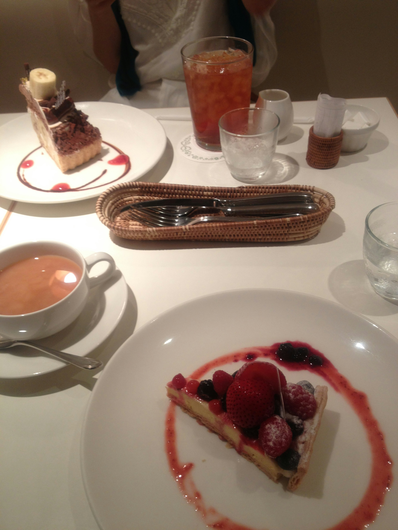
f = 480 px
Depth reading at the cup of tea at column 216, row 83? 54.2cm
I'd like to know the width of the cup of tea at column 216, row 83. 7.8cm
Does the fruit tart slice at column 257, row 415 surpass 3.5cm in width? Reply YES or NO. YES
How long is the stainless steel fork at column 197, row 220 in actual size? 16.1cm
